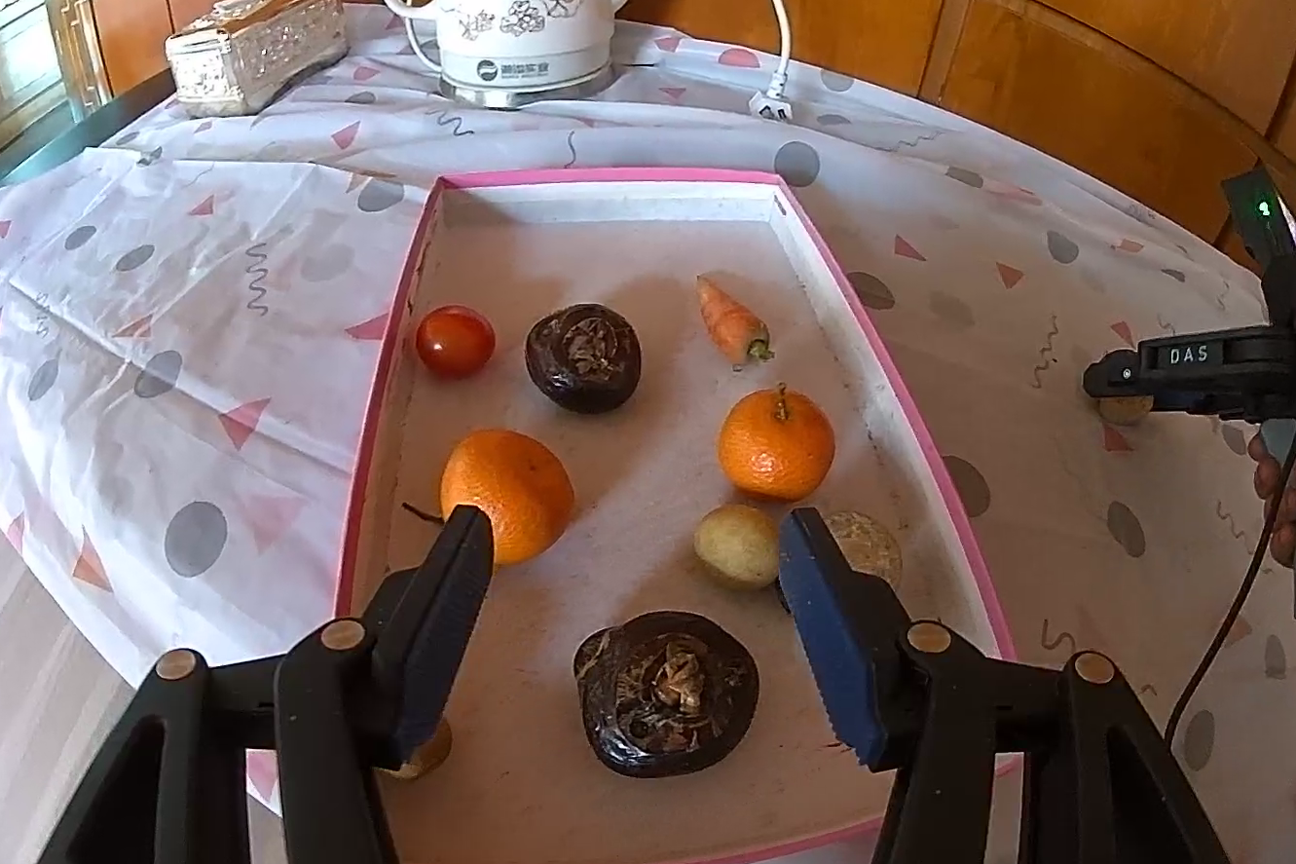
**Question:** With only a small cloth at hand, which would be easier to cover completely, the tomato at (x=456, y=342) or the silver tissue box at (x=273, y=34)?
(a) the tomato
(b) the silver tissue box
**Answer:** a

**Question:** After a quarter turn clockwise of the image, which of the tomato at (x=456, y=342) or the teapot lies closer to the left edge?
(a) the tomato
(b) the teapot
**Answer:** a

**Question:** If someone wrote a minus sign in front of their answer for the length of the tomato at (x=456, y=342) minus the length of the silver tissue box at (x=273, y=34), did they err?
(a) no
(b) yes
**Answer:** a

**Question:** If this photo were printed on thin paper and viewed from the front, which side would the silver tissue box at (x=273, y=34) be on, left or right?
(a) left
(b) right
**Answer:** a

